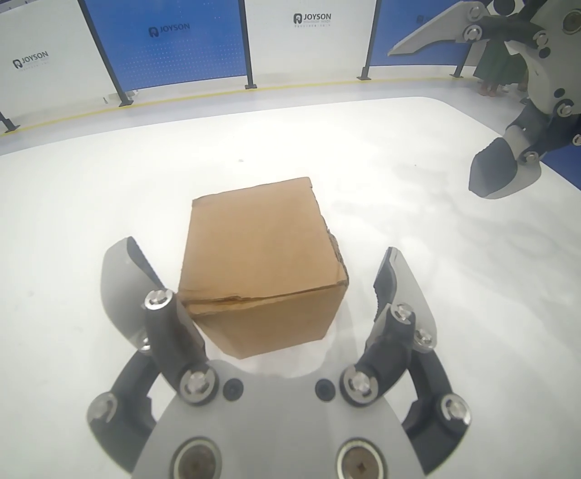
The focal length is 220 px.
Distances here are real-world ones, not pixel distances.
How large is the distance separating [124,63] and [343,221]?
322.7 cm

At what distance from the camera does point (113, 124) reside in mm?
2154

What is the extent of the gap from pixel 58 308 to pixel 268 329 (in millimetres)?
205

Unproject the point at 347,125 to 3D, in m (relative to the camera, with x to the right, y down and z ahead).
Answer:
(0.120, -0.209, 0.394)

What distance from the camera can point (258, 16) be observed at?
206.0cm

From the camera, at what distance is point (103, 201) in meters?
0.28

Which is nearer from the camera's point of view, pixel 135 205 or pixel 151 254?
pixel 151 254

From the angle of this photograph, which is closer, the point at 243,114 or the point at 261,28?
the point at 243,114

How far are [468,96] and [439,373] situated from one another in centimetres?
344.1

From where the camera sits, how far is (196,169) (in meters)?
0.32

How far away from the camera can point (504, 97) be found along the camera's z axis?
2.31 metres

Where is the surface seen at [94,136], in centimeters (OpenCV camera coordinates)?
(-36.5, -20.0, 40.0)

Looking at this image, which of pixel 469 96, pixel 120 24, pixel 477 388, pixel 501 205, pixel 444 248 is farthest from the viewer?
pixel 469 96

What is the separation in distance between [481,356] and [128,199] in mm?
405

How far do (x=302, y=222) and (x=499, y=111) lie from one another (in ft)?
10.43

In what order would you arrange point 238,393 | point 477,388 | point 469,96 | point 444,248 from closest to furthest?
point 238,393 < point 477,388 < point 444,248 < point 469,96

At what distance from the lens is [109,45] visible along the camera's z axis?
2.02m

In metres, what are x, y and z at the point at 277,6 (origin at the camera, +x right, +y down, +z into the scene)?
(-0.046, -2.322, 2.007)

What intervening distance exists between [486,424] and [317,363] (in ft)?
0.38

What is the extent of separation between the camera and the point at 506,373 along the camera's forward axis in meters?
0.14

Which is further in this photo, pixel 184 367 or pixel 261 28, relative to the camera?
pixel 261 28

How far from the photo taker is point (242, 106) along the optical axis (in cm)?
224.4

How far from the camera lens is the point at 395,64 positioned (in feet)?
8.19
